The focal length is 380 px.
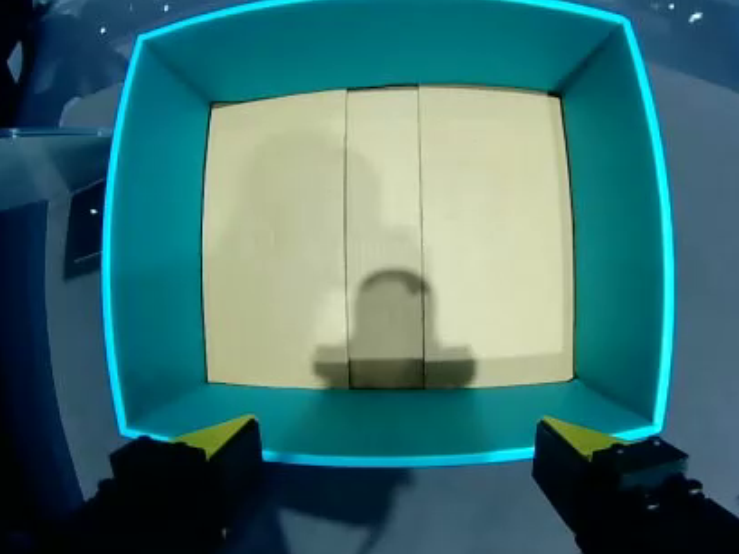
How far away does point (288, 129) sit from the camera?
34.2cm

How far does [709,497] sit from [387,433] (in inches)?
19.64

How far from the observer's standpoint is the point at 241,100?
34.5cm

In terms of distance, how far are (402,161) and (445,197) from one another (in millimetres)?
51

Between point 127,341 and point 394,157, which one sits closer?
point 127,341

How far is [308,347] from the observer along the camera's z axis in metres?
0.341

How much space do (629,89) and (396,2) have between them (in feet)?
0.566

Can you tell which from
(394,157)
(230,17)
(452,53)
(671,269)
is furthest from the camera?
(394,157)

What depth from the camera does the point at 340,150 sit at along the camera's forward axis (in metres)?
0.338

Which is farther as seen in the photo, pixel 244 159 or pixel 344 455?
pixel 244 159

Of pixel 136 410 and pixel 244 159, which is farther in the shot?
pixel 244 159

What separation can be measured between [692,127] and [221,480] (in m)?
0.532

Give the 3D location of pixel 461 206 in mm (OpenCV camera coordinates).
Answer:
(81, -63, 330)

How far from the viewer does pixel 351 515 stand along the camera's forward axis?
13.33 inches

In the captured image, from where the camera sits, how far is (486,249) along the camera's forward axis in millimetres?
328

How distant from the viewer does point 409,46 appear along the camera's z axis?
0.869ft

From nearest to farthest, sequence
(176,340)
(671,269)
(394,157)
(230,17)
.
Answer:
(671,269)
(230,17)
(176,340)
(394,157)

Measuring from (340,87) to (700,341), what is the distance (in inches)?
18.72

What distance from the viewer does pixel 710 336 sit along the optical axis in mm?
306

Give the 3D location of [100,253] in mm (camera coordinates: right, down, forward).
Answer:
(-319, -29, 369)

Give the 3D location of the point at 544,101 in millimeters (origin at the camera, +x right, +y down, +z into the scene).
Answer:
(168, -176, 321)

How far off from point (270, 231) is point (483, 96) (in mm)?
238

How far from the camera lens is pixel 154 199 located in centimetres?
27.1
